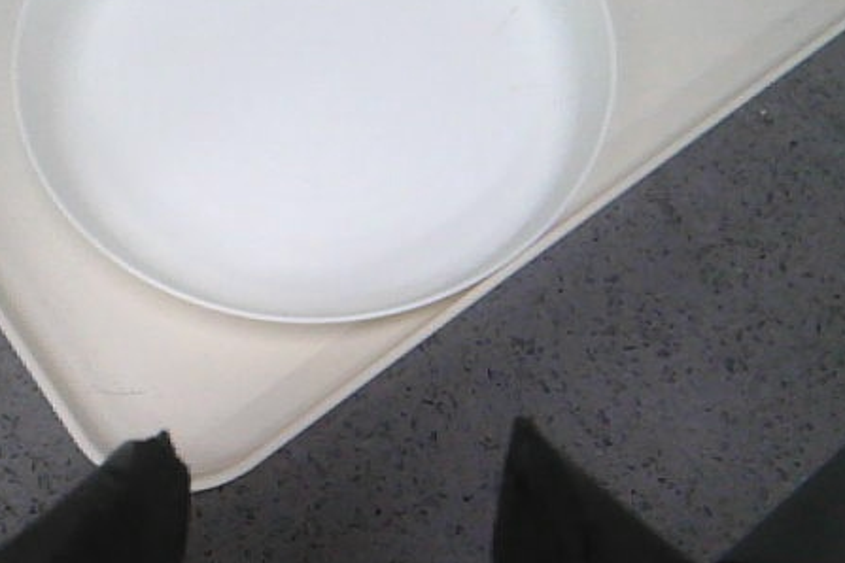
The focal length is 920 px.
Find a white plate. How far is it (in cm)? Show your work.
Position in the image: (312, 102)
Edge pixels: (17, 102), (609, 102)
Size in pixels = 609 − 17 = 592 px
Real size ≈ 18.3 cm
Distance = focal length × real size / size in pixels = 920 × 18.3 / 592 = 28.4 cm
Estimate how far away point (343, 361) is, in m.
0.27
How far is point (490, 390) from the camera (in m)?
0.27
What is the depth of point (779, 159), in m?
0.30
